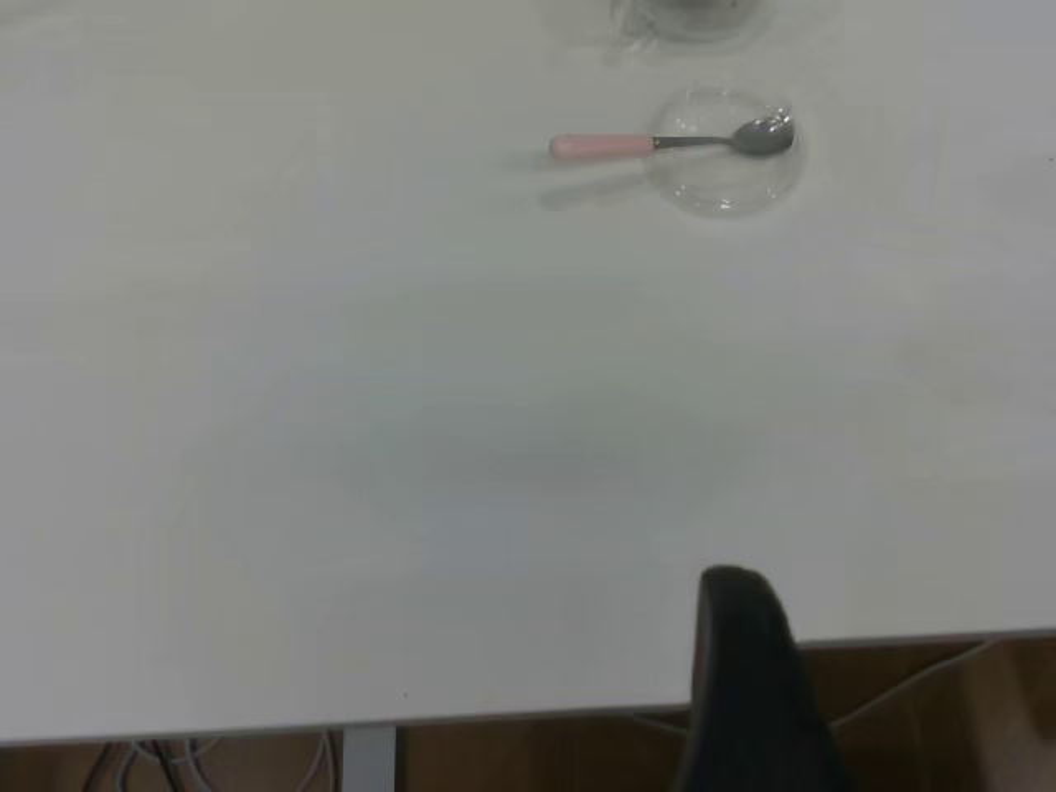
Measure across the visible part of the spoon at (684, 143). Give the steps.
Real size ≈ 13.6 cm
Endpoints: (555, 158), (795, 131)
Apparent size = √((795 − 555)² + (158 − 131)²) = 242 px
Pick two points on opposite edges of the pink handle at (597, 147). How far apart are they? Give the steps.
Real size ≈ 5.8 cm
Endpoints: (550, 147), (652, 147)
Apparent size = 652 − 550 = 102 px
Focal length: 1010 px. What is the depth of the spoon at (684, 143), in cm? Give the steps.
Distance = focal length × real size / apparent size = 1010 × 13.6 / 242 = 56.8 cm
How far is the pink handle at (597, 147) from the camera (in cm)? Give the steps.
Distance = focal length × real size / apparent size = 1010 × 5.8 / 102 = 57.4 cm
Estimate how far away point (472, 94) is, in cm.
59.2
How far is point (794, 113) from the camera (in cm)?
58.0
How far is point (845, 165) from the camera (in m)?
0.563
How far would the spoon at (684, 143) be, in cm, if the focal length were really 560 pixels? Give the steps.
Distance = focal length × real size / apparent size = 560 × 13.6 / 242 = 31.5 cm
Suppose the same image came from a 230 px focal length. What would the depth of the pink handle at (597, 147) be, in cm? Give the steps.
Distance = focal length × real size / apparent size = 230 × 5.8 / 102 = 13.1 cm
